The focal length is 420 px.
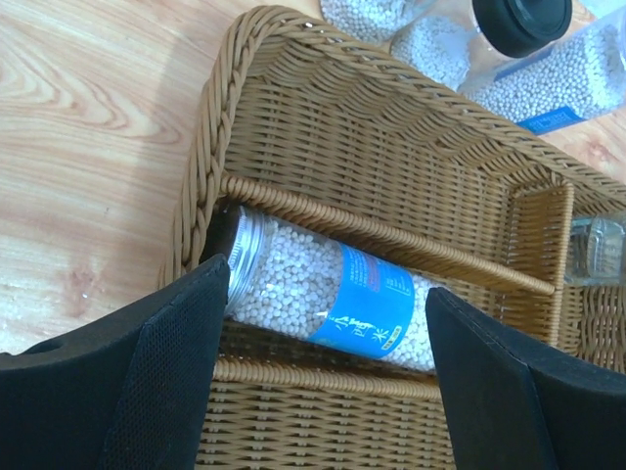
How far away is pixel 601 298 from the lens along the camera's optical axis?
0.392 metres

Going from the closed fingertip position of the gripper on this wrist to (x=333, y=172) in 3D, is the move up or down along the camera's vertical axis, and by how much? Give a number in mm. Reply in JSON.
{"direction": "up", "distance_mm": 63}

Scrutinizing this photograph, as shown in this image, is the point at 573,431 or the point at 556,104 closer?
the point at 573,431

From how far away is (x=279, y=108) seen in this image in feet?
0.903

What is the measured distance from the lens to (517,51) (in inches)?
10.09

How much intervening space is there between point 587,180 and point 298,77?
24.6 cm

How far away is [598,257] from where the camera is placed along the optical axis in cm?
33.0

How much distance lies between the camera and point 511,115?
31.0 cm

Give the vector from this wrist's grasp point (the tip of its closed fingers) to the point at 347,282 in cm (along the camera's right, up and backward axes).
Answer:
(1.3, -0.5, -7.2)

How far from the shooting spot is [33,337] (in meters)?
0.219

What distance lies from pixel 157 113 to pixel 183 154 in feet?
0.090

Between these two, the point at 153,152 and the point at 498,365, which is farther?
the point at 153,152

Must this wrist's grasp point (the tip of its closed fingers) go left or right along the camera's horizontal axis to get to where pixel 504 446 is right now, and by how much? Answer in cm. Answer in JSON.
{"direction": "right", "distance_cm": 3.4}

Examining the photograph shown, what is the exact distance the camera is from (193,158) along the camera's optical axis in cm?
19.7

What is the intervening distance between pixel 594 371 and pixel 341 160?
0.778ft

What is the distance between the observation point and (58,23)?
0.768 feet

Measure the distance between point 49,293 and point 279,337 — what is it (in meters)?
0.128

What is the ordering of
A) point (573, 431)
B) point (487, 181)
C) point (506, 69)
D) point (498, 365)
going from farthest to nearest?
point (487, 181) → point (506, 69) → point (498, 365) → point (573, 431)

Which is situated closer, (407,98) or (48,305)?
(48,305)

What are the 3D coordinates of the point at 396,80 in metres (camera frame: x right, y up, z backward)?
(0.051, 0.094, -0.257)

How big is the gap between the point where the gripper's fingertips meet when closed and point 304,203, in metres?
0.078

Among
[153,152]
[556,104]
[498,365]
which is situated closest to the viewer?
[498,365]

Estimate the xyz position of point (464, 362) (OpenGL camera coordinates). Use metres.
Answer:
(0.039, -0.033, -0.108)

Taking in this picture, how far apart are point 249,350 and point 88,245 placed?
0.108 meters

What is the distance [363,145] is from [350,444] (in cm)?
20.7

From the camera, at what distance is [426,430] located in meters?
0.310

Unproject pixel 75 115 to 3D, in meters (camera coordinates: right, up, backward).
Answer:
(-0.129, 0.065, -0.234)
